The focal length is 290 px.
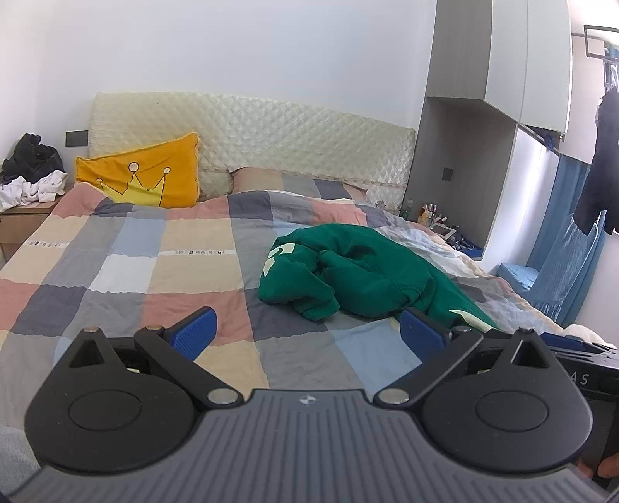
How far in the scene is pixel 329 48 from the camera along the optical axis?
1.355 meters

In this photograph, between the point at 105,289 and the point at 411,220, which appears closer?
the point at 105,289

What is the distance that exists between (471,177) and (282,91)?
130.1 cm

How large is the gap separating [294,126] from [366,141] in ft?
1.369

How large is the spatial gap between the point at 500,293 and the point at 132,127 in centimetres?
173.6

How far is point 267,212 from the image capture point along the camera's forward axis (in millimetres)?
1163

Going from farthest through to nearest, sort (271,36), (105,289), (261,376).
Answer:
(271,36) → (105,289) → (261,376)

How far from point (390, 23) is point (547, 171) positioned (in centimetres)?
149.2

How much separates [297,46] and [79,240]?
4.519ft

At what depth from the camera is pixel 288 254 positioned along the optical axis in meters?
0.750

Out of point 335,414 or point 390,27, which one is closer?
point 335,414

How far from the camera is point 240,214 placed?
1125mm

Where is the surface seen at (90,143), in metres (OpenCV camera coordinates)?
(-1.127, -0.507, 1.111)

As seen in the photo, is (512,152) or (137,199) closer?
(137,199)

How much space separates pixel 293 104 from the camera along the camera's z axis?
1381 millimetres

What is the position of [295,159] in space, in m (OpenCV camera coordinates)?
(-0.075, -0.432, 1.477)

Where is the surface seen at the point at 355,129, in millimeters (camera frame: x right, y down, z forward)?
(249, -617, 1506)

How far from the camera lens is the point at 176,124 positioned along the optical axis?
1.234m

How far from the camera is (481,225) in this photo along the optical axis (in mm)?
1628

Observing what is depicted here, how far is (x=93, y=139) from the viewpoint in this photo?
111.3 centimetres

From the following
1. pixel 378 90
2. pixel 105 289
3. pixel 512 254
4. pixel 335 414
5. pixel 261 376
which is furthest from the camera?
pixel 512 254

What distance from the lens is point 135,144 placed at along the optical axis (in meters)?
1.194

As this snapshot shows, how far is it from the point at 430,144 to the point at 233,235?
1.394 m
